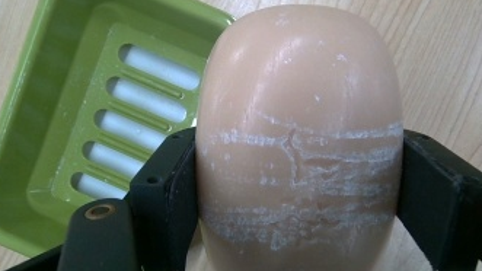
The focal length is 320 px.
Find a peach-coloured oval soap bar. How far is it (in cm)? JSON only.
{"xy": [299, 139], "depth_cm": 6.9}
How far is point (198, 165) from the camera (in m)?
0.081
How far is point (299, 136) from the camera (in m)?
0.069
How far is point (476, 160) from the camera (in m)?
0.163
